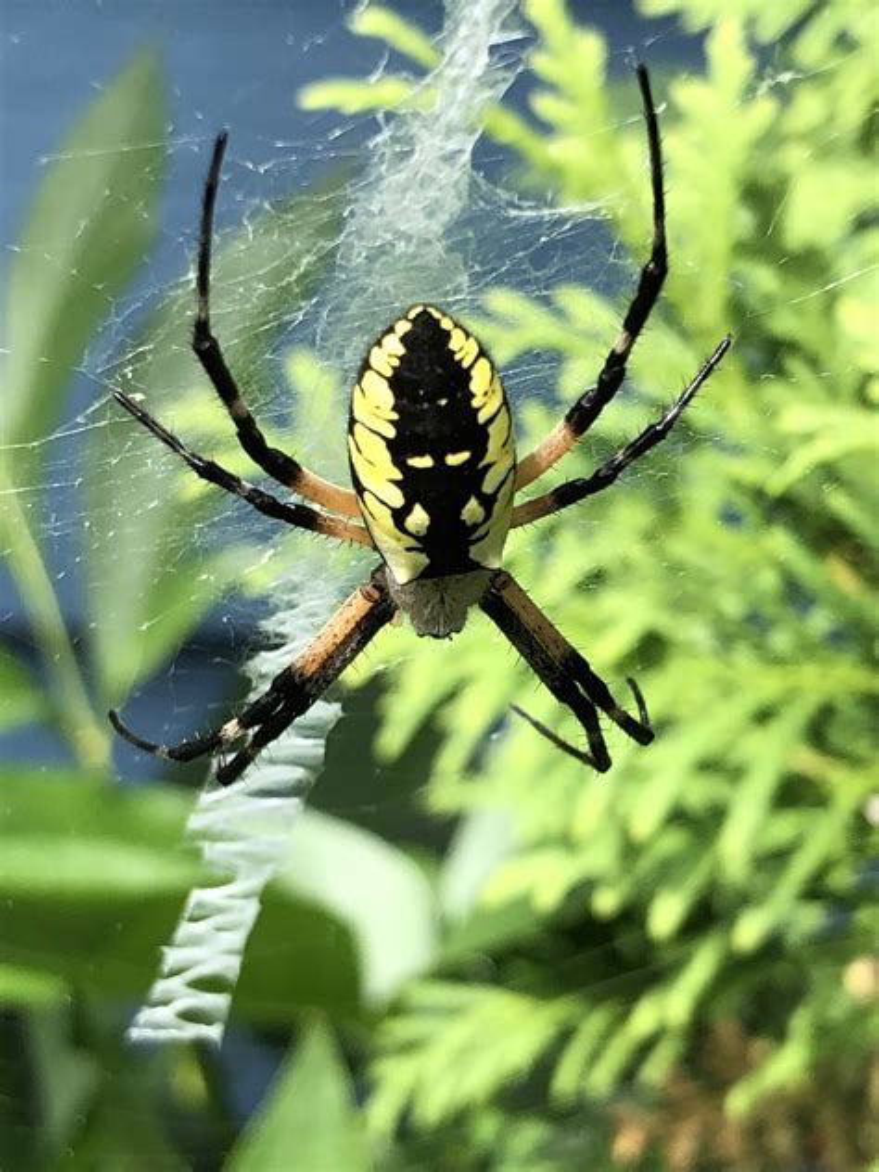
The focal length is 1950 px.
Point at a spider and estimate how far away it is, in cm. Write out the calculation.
Location: (427, 499)
Opposite edges: (227, 783), (655, 110)
Apparent size = √((655 - 227)² + (783 - 110)²) = 798 px
Actual size ≈ 6.2 cm
Depth = focal length · actual size / apparent size = 1950 · 6.2 / 798 = 15.2 cm
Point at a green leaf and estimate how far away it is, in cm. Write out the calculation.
Location: (152, 479)
Opposite edges: (104, 701), (286, 201)
Apparent size = √((286 - 104)² + (701 - 201)²) = 532 px
Actual size ≈ 4.9 cm
Depth = focal length · actual size / apparent size = 1950 · 4.9 / 532 = 18.0 cm
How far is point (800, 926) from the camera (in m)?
0.230
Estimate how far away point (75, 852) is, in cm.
22.2
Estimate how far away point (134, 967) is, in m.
0.238
